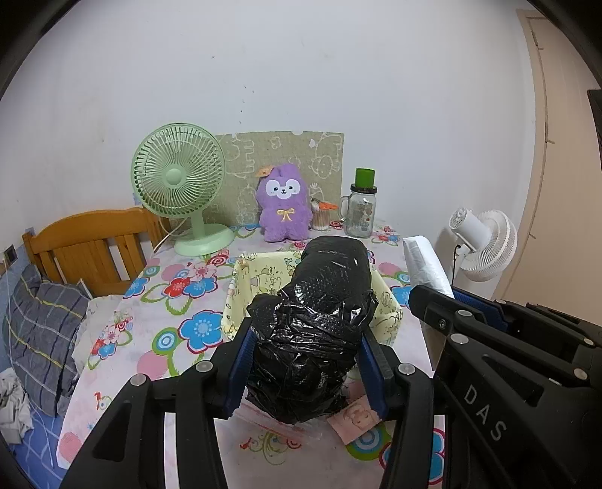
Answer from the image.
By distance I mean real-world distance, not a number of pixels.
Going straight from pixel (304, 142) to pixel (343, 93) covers 20 centimetres.
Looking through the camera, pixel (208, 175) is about 42 centimetres away.
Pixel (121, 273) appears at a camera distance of 70 centimetres.
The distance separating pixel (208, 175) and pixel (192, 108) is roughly 30 centimetres.
